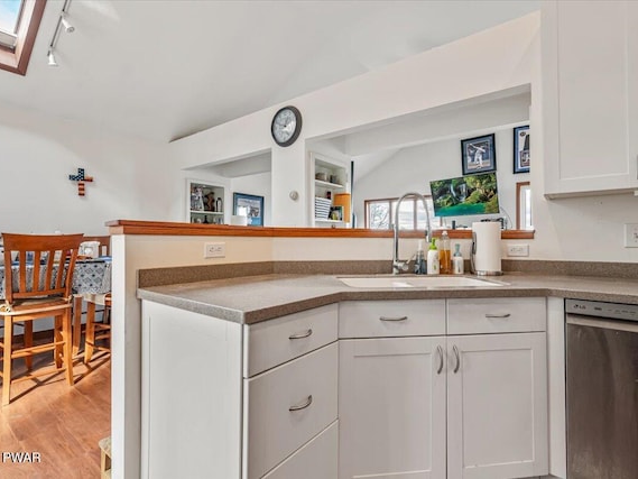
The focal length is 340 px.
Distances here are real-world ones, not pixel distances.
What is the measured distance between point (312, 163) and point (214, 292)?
8.08 feet

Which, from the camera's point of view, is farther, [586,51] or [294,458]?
[586,51]

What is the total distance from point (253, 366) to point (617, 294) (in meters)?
1.25

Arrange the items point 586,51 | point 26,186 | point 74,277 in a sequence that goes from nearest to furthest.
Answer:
1. point 586,51
2. point 74,277
3. point 26,186

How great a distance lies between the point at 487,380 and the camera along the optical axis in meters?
1.33

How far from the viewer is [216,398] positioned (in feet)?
3.14

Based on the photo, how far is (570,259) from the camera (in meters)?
1.81

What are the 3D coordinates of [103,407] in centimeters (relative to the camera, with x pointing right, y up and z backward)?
(-129, -101, -205)

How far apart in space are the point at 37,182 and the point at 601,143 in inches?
178

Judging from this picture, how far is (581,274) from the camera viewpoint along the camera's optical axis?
1.77 m

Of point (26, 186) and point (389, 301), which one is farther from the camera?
point (26, 186)

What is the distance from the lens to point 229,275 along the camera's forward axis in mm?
1609

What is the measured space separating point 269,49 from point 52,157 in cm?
254

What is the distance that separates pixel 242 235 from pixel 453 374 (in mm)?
1107

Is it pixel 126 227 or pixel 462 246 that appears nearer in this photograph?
pixel 126 227

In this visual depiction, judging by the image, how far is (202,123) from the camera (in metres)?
4.47

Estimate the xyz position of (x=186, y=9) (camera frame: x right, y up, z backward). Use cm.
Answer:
(-114, 198, -296)

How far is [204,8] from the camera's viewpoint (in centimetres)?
300

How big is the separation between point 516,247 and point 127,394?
6.52 feet

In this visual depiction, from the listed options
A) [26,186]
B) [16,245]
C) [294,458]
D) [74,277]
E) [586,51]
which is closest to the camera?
[294,458]

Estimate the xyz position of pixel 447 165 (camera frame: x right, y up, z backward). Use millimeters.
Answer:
(2507, 1439, -6742)

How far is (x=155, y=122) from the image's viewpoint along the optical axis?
414cm

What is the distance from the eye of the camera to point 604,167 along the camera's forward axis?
1500 millimetres
